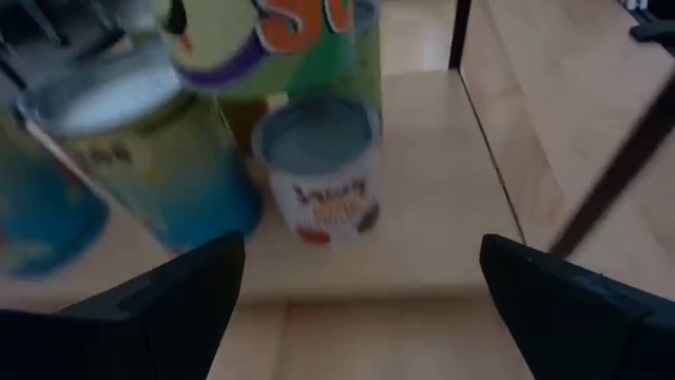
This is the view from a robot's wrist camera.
- Suppose the picture is rotated 270 degrees clockwise. Is the tilted larger can at pixel [138, 157] then in the bottom or top half?
- bottom
- Suppose the image is cut in two down the middle and only the left piece is saved. Is the tilted larger can at pixel [138, 157] in the saved piece?
- yes
